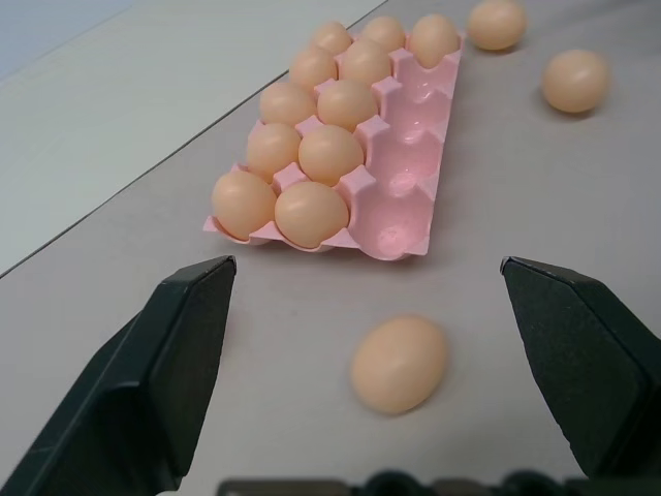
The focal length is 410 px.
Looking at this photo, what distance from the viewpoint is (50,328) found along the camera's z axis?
0.258 metres

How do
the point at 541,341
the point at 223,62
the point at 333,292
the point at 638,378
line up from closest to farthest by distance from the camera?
the point at 638,378, the point at 541,341, the point at 333,292, the point at 223,62

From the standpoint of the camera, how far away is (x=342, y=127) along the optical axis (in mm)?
267

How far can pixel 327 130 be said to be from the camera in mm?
246

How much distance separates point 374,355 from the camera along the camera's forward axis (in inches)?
6.78

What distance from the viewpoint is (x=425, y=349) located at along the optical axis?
0.562 ft

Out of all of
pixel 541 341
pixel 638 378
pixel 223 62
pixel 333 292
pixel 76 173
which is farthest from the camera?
pixel 223 62

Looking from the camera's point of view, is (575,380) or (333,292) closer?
(575,380)

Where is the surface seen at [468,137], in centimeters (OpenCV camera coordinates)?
(9.8, -8.0, 28.8)

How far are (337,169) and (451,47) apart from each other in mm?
153

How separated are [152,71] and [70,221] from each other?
0.222m

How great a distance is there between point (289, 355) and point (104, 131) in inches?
12.56

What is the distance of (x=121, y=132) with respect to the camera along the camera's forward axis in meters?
0.385

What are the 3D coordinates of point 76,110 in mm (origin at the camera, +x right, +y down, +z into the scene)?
(-274, -152, 433)

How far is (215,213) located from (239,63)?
252 mm

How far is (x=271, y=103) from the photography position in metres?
0.284

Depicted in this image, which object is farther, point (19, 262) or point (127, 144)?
point (127, 144)

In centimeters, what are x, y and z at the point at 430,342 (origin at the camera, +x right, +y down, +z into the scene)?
(4.2, 3.9, 17.4)

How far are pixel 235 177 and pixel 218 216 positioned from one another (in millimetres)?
26

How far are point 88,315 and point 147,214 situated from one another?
8.6 centimetres

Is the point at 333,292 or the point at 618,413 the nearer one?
the point at 618,413

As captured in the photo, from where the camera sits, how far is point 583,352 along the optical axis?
7.2cm

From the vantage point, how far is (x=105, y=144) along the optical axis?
1.244 ft
